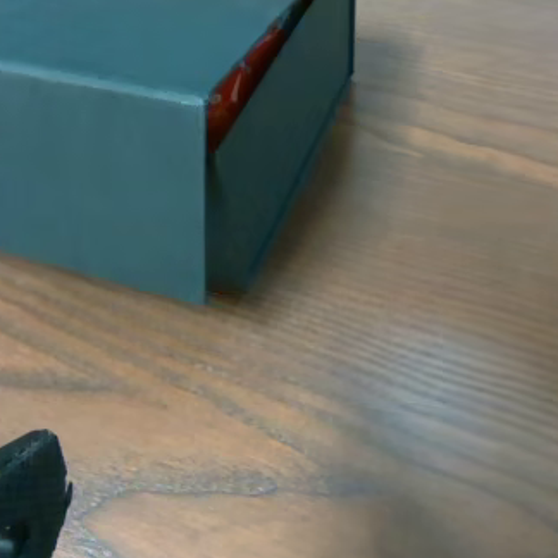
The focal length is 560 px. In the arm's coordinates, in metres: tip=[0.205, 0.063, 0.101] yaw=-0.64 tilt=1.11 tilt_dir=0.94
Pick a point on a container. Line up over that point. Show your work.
Container: at (40, 116)
Where the gripper would land: below the picture
Offset right in the picture ~ -0.100 m
Offset up in the picture ~ 0.130 m
Picture right, in the arm's axes = (cos(yaw), sin(yaw)) = (cos(-0.64), sin(-0.64)) = (0.802, -0.597)
Picture up, in the arm's axes = (-sin(yaw), cos(yaw)) = (0.597, 0.802)
Move = offset right * picture right + offset up * picture up = -0.100 * (0.802, -0.597) + 0.130 * (0.597, 0.802) = (-0.003, 0.164) m
Target = tip + move = (0.205, 0.063) + (-0.003, 0.164) = (0.202, 0.227) m
Distance to move = sqrt((-0.003)**2 + 0.164**2) = 0.164 m
Lined up before the move (within 0.02 m)? 0.164 >= 0.02, so no
